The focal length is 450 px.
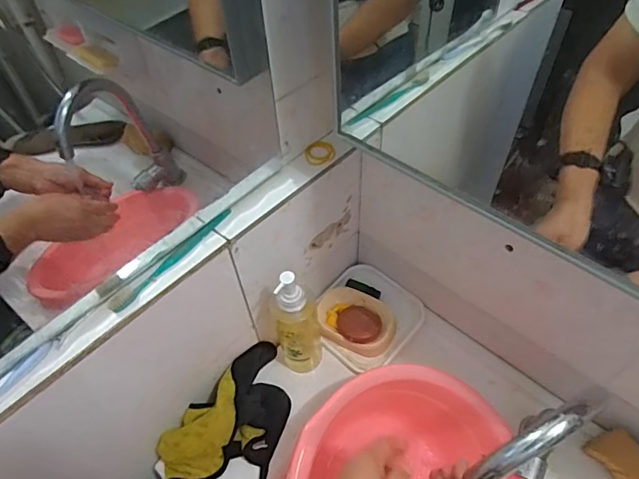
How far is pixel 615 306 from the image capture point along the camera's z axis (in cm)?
49.1

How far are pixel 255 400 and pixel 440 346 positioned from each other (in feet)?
1.03

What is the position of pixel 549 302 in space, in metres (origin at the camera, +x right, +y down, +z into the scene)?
(0.297, 0.081, 0.565)

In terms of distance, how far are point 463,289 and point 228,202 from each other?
373 millimetres

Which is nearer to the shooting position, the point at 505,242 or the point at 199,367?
the point at 505,242

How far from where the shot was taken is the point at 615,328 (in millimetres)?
509

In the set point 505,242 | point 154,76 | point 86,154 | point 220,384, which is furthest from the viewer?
point 86,154

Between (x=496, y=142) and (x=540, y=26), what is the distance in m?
0.26

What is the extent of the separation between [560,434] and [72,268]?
88.2 cm

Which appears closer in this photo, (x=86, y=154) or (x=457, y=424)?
(x=457, y=424)

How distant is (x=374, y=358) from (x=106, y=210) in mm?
499

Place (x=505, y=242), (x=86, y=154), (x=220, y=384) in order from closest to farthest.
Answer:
(x=505, y=242), (x=220, y=384), (x=86, y=154)

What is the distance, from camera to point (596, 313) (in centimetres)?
51.8

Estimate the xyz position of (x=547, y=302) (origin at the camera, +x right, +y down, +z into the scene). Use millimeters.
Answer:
(297, 82, 569)

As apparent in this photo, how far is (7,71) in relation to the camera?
4.393ft

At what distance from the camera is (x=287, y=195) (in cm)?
57.3

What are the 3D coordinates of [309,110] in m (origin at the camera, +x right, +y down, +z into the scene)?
(-0.012, -0.171, 0.595)

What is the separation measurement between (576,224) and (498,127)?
472 mm

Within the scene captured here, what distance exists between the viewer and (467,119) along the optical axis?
863 mm

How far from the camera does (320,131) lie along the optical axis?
630 millimetres

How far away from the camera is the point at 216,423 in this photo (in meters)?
0.62

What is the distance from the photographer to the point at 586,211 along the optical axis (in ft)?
2.01
